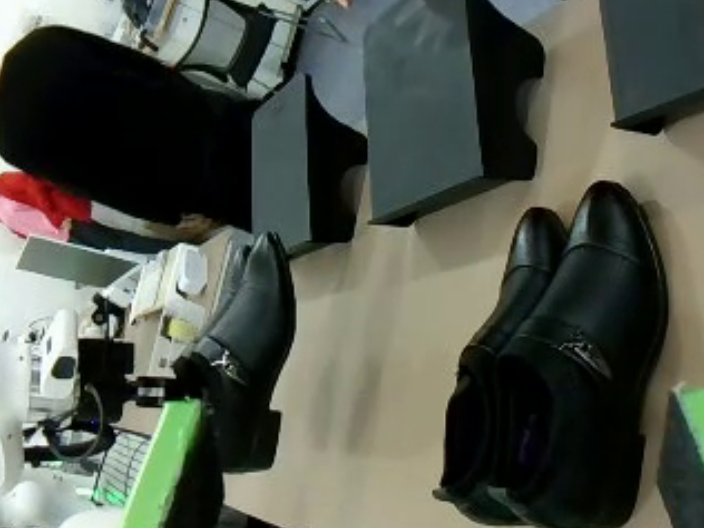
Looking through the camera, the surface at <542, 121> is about 777 mm away.
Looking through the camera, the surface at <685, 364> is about 535 mm away.
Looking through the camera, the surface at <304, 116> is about 1101 mm away.
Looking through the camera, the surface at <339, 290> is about 1087 mm away.
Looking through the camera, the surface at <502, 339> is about 608 mm away.
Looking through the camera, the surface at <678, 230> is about 577 mm away.
